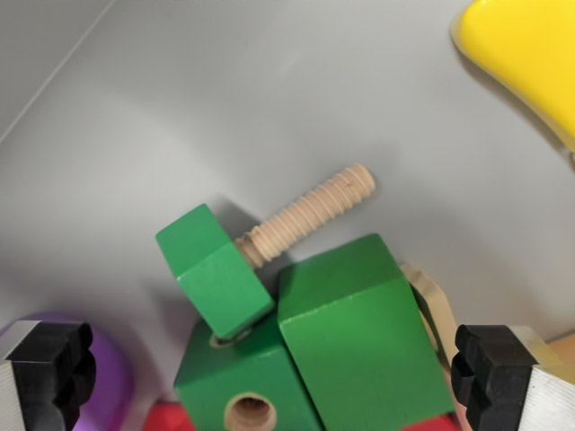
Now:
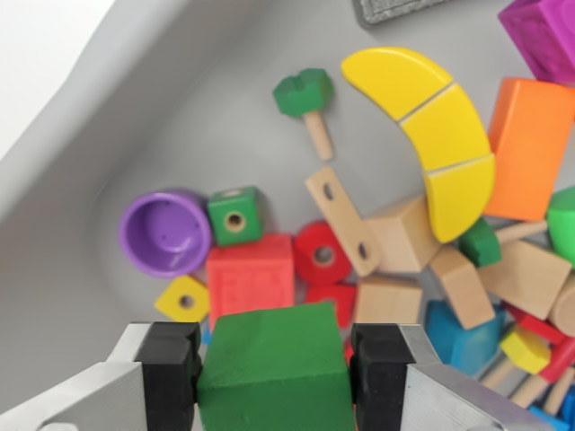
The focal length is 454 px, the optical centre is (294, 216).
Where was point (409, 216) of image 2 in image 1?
out of view
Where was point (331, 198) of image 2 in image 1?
hidden
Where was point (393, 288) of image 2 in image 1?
out of view
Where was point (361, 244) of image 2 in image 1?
out of view
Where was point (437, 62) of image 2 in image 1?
out of view
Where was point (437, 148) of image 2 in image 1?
out of view
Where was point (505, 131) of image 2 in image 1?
out of view
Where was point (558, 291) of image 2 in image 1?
out of view
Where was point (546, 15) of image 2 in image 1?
out of view
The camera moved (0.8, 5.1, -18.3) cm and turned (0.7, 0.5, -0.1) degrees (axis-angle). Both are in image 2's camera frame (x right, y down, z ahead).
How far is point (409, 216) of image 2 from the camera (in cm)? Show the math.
In image 1: out of view, so can't triangulate
Depth by eye ~ 31.4 cm
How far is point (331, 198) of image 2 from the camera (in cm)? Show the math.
In image 1: hidden, so can't triangulate
Depth by eye ~ 32.2 cm
